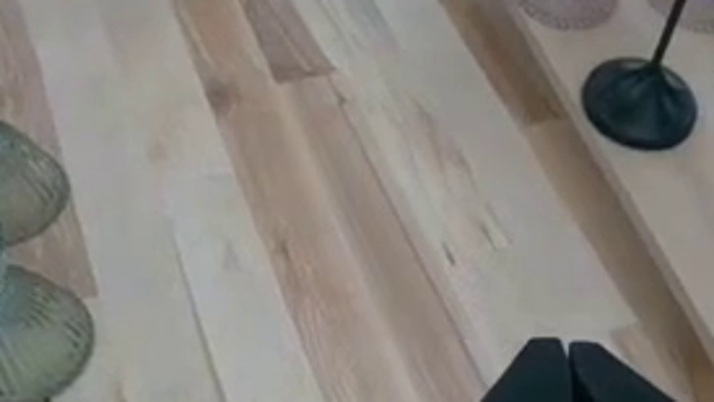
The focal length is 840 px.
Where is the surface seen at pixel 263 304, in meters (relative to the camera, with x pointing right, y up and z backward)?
(-0.048, -0.055, -0.459)

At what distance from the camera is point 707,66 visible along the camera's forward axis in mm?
511

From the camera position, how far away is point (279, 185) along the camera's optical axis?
0.507 m

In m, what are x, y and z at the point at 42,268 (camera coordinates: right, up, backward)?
(-0.163, -0.036, -0.473)

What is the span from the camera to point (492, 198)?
1.651ft

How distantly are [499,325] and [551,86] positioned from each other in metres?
0.190

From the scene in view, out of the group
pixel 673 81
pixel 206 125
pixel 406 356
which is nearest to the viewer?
pixel 406 356

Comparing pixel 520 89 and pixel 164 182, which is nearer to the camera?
pixel 164 182

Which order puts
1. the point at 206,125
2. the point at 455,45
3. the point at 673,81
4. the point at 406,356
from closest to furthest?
the point at 406,356, the point at 673,81, the point at 206,125, the point at 455,45

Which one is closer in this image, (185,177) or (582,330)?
(582,330)

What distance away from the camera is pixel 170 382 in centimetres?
43.1

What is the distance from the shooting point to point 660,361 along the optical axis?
0.437 metres

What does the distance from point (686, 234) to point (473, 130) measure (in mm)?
158

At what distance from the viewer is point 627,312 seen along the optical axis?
0.456 metres

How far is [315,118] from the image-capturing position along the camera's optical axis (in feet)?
1.773

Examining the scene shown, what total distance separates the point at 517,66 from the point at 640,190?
0.512 feet

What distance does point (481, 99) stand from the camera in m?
0.553

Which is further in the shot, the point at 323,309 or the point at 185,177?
the point at 185,177

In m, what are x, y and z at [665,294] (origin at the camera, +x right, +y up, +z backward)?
(0.178, -0.054, -0.462)

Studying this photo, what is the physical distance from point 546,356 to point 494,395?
1.3cm

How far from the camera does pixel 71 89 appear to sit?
551 mm

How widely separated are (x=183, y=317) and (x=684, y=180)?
0.282 m

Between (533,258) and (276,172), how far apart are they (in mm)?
160
